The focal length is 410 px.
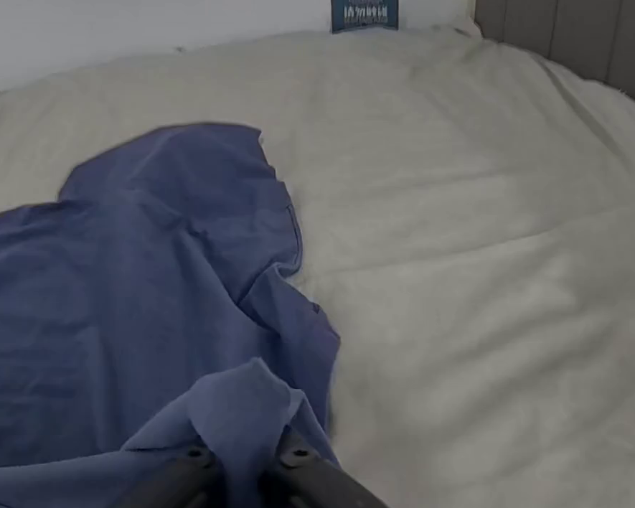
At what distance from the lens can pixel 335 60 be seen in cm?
64.2

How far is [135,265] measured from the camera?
0.861 feet

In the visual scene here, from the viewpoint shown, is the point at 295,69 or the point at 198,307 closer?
the point at 198,307

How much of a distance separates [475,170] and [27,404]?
0.41 m

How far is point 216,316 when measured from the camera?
23.6cm

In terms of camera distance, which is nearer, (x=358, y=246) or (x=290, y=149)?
(x=358, y=246)

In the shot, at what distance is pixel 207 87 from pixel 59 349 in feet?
1.50

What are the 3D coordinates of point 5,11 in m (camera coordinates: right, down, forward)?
(-0.740, -0.607, 0.676)

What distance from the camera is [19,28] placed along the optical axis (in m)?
0.72

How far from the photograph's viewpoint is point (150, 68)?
26.60 inches

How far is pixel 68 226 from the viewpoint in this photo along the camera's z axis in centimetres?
30.5

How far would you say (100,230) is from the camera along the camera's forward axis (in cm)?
29.3

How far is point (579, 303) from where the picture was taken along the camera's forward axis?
257mm

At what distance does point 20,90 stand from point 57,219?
640 mm

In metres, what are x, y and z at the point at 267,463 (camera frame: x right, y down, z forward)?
(-0.011, 0.049, 0.087)

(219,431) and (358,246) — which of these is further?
(358,246)

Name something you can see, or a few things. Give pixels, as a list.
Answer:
- fabric [240,409]

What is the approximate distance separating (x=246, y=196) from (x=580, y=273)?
273mm
